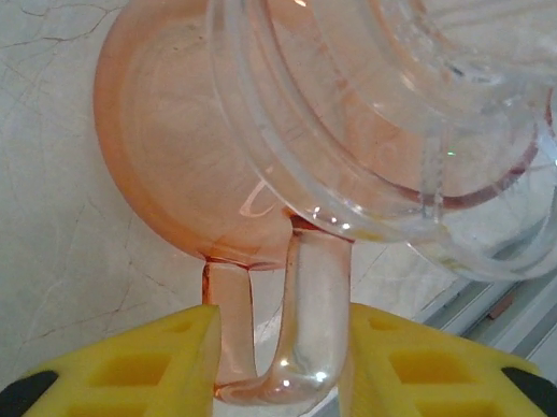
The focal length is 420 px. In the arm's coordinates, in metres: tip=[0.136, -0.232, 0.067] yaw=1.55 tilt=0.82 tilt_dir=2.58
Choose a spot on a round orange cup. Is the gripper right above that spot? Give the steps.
Round orange cup: at (167, 144)
Going straight down, the gripper lands at: (276, 326)
Offset right in the image ≈ -0.015 m
Offset up in the image ≈ 0.051 m
Image right, in the arm's axes = (cos(yaw), sin(yaw)) = (cos(1.55), sin(1.55)) = (0.021, 1.000)
Image up, in the arm's axes = (-sin(yaw), cos(yaw)) = (-1.000, 0.021)
Move = offset right × image right + offset up × image up = -0.015 × (0.021, 1.000) + 0.051 × (-1.000, 0.021) = (-0.051, -0.014) m
Target = tip + move = (0.136, -0.232) + (-0.051, -0.014) = (0.085, -0.246) m
Length of the move = √((-0.051)² + (-0.014)²) = 0.053 m
Lined up (within 0.02 m)? 0.053 ≥ 0.02, so no
